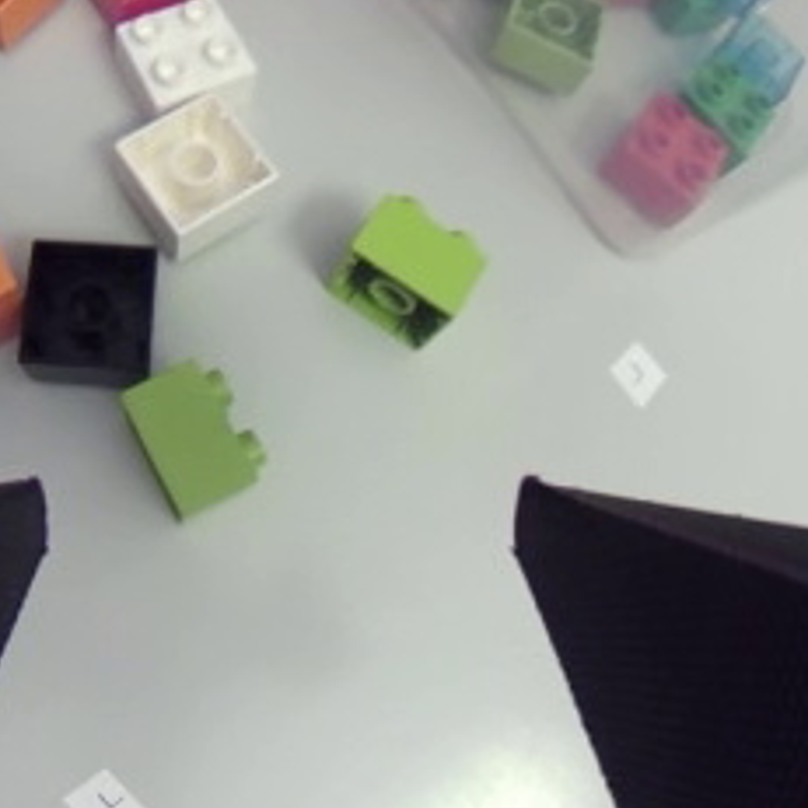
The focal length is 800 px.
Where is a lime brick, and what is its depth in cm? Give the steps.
Position in the image: (410, 267)
Edge pixels: (359, 237), (459, 306)
Size in pixels = sqrt((459 - 359)^2 + (306 - 237)^2) = 121 px
Physical size ≈ 3.0 cm
Distance = focal length * physical size / size in pixels = 800 * 3.0 / 121 = 19.8 cm
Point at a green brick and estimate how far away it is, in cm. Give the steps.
Position in the image: (208, 456)
Edge pixels: (161, 375), (226, 495)
Size in pixels = sqrt((226 - 161)^2 + (495 - 375)^2) = 136 px
Physical size ≈ 3.0 cm
Distance = focal length * physical size / size in pixels = 800 * 3.0 / 136 = 17.6 cm
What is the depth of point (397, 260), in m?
0.193
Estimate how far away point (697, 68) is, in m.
0.167
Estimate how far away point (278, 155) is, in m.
0.234
